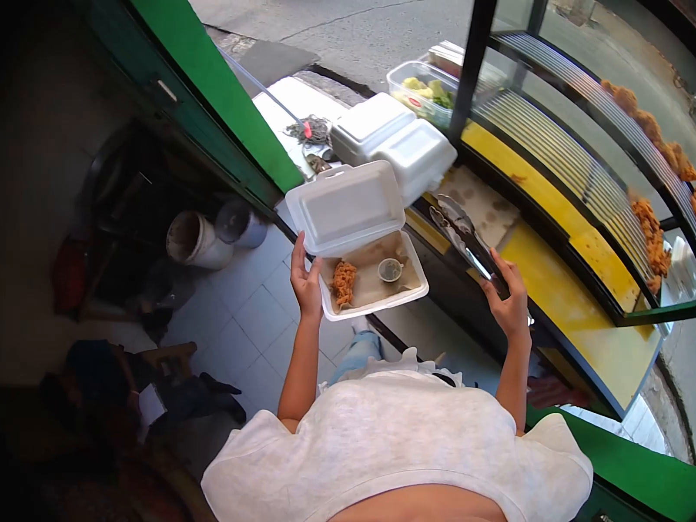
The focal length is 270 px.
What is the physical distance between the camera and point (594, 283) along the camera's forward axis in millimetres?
447

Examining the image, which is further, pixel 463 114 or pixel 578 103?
pixel 463 114

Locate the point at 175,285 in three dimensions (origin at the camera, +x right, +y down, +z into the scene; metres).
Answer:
(-1.083, 0.155, 1.426)

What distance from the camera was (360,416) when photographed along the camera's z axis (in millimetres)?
229

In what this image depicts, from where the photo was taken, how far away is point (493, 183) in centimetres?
54.4

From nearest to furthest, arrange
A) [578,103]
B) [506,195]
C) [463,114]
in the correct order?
[578,103] → [463,114] → [506,195]

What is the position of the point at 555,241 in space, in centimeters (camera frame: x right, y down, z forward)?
(47.3, -4.4, 47.8)

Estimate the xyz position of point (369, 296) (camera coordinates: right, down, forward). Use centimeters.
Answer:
(4.0, 6.7, 50.0)

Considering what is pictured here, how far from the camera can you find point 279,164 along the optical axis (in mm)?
1292

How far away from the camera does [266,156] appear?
116.6 centimetres

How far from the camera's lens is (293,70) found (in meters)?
2.045

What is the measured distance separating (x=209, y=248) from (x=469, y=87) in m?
1.396

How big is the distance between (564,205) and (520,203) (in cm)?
18.8

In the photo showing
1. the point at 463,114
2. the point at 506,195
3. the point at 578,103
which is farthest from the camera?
the point at 506,195

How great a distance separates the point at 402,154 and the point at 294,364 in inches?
17.31

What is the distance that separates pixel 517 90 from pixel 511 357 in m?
0.719

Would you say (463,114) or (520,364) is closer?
(520,364)

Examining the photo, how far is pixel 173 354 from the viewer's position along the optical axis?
4.842ft

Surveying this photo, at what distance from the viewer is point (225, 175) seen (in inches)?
41.51

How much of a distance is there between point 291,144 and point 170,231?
988 millimetres

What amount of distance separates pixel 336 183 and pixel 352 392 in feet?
1.095

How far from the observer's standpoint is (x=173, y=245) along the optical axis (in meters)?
1.331
